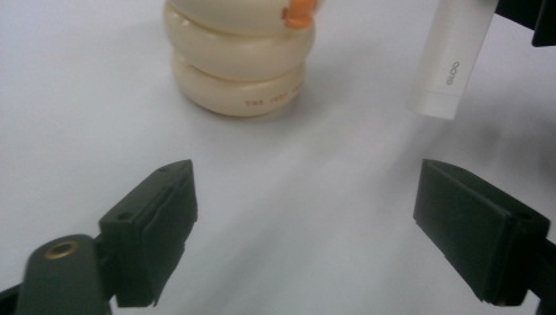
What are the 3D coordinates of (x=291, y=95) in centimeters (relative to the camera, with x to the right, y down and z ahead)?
(1.0, -4.6, 20.9)

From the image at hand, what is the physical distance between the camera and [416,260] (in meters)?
0.167

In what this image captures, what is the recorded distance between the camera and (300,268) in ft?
0.505

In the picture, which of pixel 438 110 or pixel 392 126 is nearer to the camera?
pixel 438 110

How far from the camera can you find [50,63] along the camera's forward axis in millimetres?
216

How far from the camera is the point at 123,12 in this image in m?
0.270

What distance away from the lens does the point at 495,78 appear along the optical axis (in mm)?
304

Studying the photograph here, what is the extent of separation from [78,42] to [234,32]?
0.166m

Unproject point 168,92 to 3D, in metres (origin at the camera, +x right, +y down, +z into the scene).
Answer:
(-0.084, -0.050, 0.216)

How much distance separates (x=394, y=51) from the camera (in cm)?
30.4

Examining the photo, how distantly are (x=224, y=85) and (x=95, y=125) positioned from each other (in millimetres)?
91

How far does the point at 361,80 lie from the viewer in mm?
264

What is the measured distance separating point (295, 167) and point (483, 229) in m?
0.130

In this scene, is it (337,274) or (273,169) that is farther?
(273,169)

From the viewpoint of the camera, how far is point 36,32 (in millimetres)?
234

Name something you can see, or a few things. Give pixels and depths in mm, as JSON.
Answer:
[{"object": "tube", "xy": [453, 59], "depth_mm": 129}, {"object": "holder", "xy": [239, 59], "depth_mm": 167}]

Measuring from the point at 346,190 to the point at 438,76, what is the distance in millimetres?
87

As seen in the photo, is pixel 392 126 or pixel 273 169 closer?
pixel 273 169
